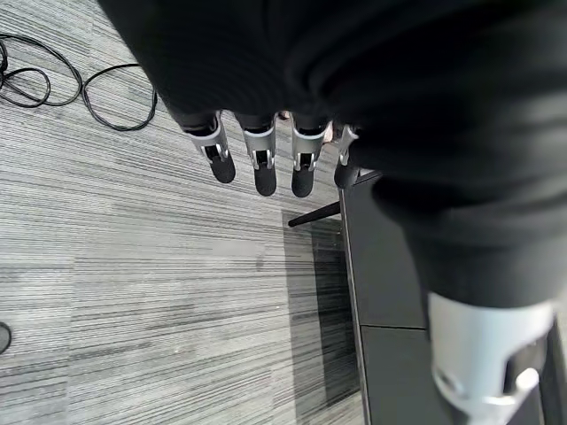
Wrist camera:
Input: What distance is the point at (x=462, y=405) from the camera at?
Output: about 8.9 cm
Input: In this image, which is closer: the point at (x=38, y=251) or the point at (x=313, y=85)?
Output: the point at (x=313, y=85)
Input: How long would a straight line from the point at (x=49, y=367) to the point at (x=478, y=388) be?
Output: about 60.5 cm
